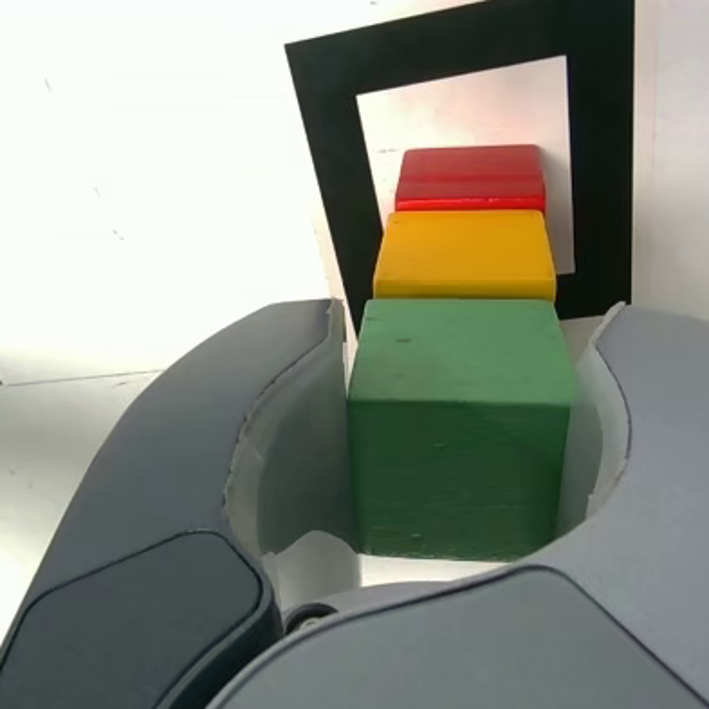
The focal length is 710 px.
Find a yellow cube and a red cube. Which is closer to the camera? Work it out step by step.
Yellow cube: pixel (480, 253), depth ≈ 15.9 cm
Red cube: pixel (460, 177), depth ≈ 19.7 cm
Depths: 15.9 < 19.7
Answer: yellow cube
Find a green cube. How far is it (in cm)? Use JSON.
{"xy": [448, 448], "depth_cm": 11.5}
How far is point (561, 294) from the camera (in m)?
0.24
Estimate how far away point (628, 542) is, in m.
0.06
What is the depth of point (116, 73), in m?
0.22
